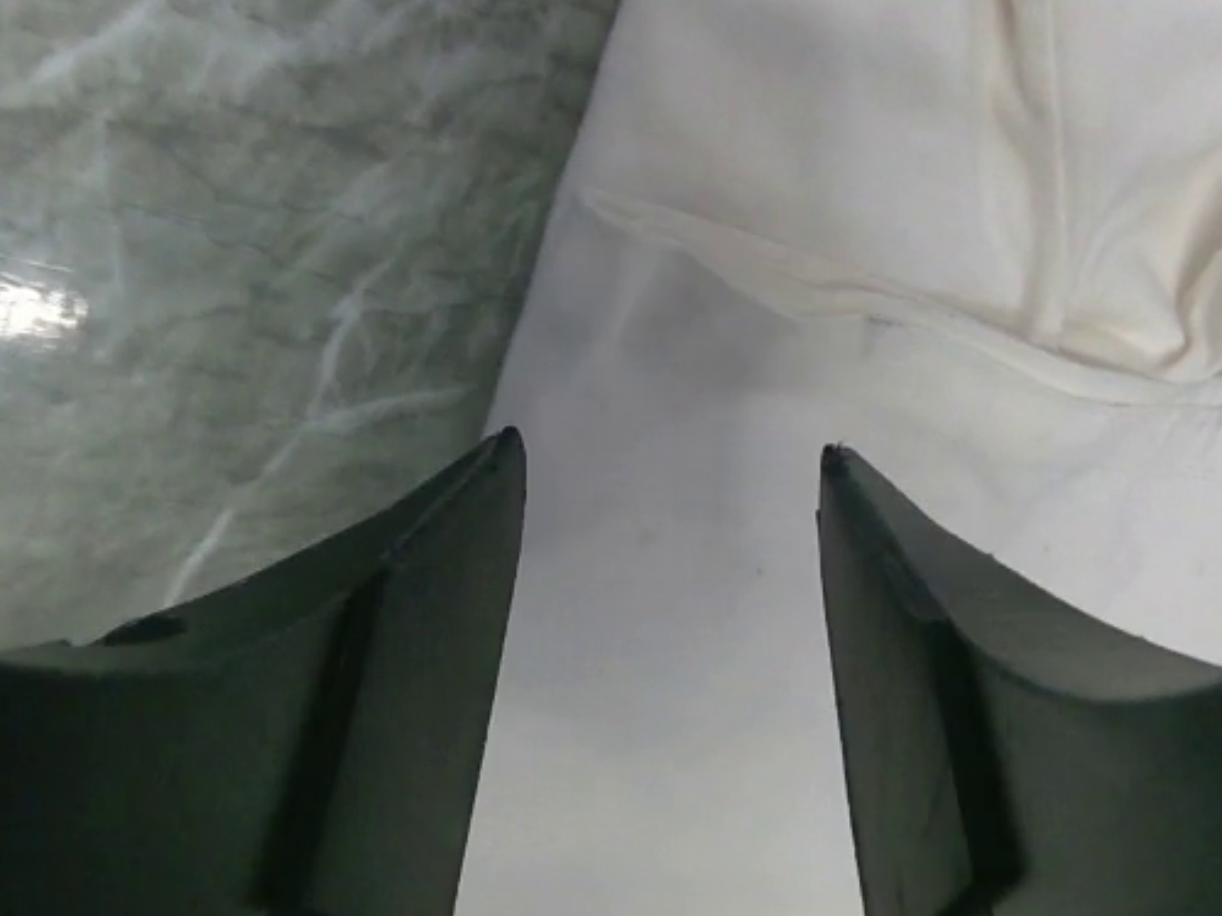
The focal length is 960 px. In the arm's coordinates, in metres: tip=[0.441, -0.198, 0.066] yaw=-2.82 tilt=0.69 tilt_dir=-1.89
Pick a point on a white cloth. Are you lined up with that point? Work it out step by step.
White cloth: pixel (1010, 72)
Spot straight below the gripper: (582, 372)
Offset right in the image ≈ 0.092 m
Offset up in the image ≈ 0.056 m
Image right, in the arm's axes = (cos(yaw), sin(yaw)) = (cos(-2.82), sin(-2.82)) = (-0.949, -0.316)
Image up, in the arm's axes = (-sin(yaw), cos(yaw)) = (0.316, -0.949)
Move = offset right · image right + offset up · image up = 0.092 · (-0.949, -0.316) + 0.056 · (0.316, -0.949) = (-0.070, -0.082) m
New position = tip + move = (0.441, -0.198) + (-0.070, -0.082) = (0.371, -0.280) m
Distance to move = √((-0.070)² + (-0.082)²) = 0.108 m
Lined up (within 0.02 m)? 0.108 ≥ 0.02, so no
